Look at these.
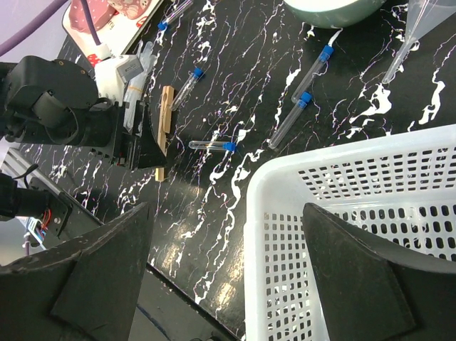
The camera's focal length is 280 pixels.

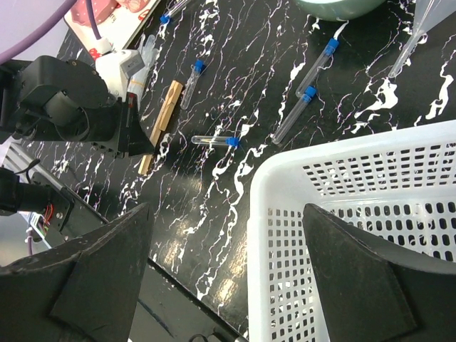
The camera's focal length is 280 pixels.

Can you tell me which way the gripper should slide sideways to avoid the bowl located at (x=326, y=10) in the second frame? left
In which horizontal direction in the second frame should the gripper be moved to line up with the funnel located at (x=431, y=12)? right
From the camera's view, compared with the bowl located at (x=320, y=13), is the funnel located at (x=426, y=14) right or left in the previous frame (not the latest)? right
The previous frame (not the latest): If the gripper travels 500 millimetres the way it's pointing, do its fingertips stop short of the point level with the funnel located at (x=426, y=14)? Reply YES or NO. NO.
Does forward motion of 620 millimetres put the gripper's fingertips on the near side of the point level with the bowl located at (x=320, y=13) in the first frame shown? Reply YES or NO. NO.
